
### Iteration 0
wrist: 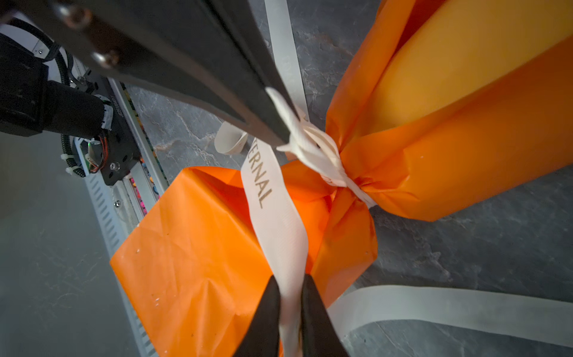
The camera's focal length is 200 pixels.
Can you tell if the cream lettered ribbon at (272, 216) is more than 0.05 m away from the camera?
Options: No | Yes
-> Yes

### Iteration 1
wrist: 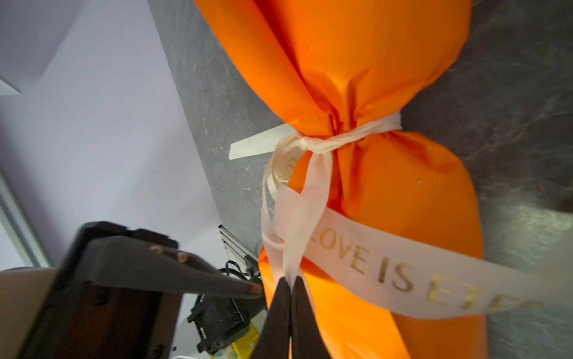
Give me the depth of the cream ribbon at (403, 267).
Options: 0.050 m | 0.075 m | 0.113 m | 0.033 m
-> 0.075 m
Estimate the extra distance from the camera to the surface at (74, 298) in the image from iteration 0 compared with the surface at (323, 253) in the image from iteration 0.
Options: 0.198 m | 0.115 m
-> 0.198 m
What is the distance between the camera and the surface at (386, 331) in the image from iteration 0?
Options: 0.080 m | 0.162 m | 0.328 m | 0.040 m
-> 0.162 m
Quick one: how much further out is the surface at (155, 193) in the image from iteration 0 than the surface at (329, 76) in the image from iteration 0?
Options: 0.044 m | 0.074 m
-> 0.074 m
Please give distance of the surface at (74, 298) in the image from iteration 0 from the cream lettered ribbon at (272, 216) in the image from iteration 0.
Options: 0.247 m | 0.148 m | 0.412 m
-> 0.412 m
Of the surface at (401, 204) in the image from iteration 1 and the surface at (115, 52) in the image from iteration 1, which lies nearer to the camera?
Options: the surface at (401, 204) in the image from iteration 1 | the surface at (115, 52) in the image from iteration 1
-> the surface at (401, 204) in the image from iteration 1
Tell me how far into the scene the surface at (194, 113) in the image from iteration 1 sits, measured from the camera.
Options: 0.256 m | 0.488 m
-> 0.488 m
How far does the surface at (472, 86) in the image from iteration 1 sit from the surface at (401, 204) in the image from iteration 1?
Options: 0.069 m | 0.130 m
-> 0.069 m
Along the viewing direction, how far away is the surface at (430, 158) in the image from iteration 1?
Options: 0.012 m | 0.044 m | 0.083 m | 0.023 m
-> 0.083 m
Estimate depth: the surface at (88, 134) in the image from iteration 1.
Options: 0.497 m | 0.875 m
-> 0.497 m
